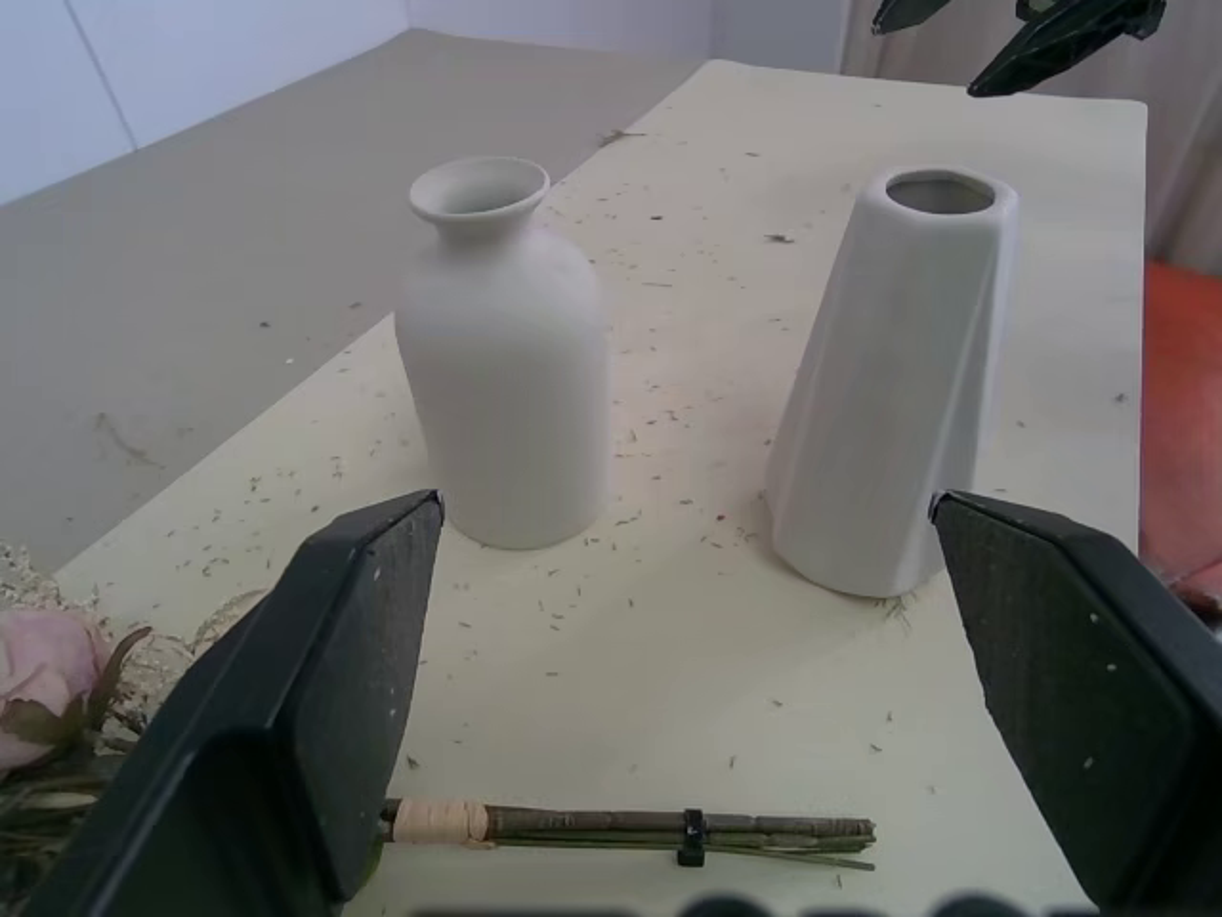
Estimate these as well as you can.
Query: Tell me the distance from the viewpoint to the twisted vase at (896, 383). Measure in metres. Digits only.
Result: 0.226
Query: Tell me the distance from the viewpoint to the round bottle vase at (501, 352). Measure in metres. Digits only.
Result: 0.246
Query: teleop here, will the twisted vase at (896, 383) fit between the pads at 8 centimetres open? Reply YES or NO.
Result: YES
